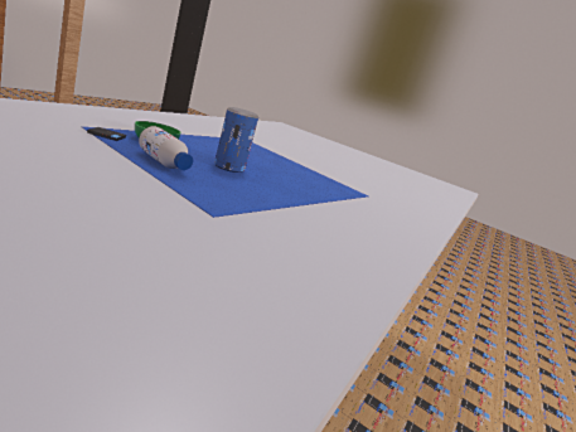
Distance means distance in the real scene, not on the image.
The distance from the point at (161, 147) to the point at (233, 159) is 15 centimeters.
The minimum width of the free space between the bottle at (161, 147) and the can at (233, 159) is 8 centimeters.
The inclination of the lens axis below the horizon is 20°.
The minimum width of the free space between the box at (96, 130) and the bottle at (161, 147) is 6 centimeters.
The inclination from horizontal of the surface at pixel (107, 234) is 0°.
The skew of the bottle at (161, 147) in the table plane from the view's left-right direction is 45°.
